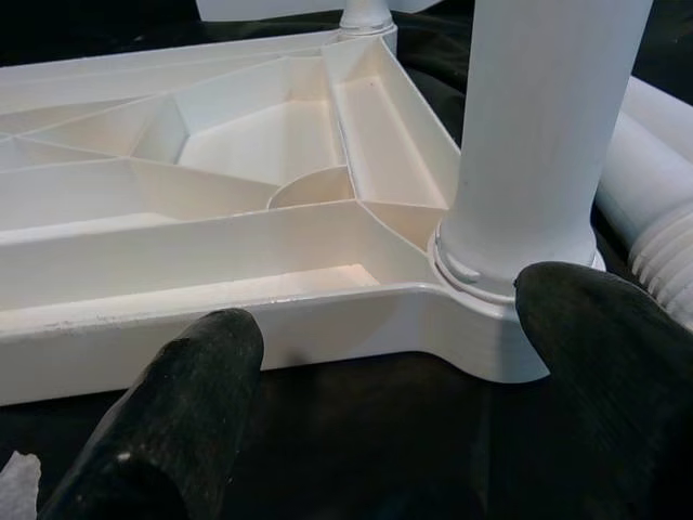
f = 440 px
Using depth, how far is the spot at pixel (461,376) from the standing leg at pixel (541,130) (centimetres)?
9.1cm
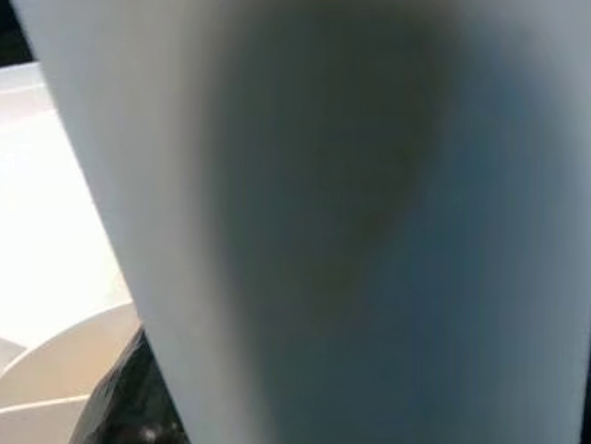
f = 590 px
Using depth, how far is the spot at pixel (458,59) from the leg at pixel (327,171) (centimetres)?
1.3cm
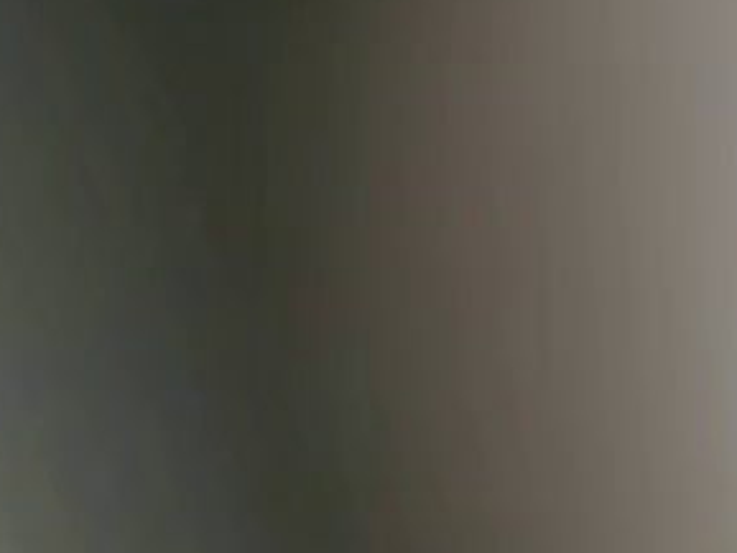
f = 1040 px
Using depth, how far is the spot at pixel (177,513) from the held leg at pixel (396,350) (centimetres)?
2.0cm
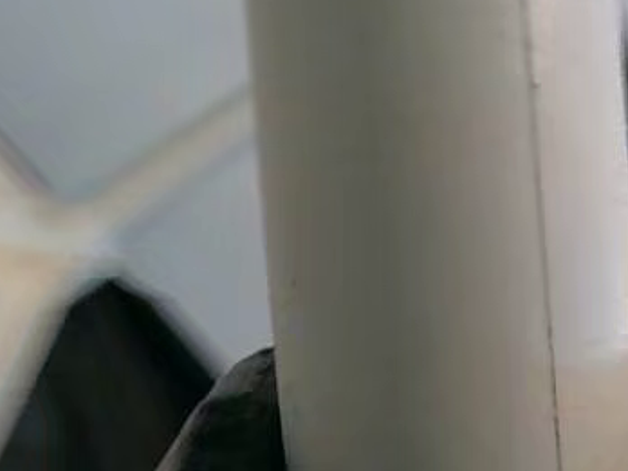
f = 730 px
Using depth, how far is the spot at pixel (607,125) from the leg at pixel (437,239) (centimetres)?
1.9cm
